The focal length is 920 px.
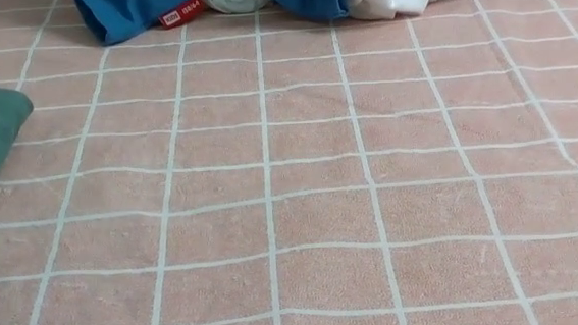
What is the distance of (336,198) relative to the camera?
1.388ft

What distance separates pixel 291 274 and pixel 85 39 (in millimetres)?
293

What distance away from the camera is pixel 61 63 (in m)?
0.570

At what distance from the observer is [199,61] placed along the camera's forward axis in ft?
1.833

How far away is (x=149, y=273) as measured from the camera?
0.382 m

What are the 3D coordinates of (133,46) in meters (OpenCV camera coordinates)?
(-0.099, -0.074, 0.590)

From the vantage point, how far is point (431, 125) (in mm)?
475

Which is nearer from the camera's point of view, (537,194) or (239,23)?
(537,194)

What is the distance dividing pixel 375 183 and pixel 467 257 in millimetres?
68

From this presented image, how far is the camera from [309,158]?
0.456 meters

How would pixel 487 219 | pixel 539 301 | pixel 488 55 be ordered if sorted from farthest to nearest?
1. pixel 488 55
2. pixel 487 219
3. pixel 539 301

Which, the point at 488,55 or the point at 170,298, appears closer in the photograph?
the point at 170,298

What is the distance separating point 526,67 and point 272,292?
9.36 inches

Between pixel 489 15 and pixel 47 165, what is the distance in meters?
0.294

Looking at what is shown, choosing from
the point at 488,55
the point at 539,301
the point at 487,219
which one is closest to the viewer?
the point at 539,301

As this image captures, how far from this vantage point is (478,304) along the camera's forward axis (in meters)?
0.355

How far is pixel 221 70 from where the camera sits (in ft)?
1.792

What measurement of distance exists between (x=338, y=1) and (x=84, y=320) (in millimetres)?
293

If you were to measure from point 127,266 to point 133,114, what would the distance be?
14.1 cm

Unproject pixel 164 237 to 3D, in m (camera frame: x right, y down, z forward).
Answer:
(-0.055, 0.033, 0.403)

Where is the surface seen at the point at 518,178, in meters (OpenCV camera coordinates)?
(0.105, 0.008, 0.428)

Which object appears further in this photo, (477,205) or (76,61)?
(76,61)

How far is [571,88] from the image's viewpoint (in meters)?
0.502
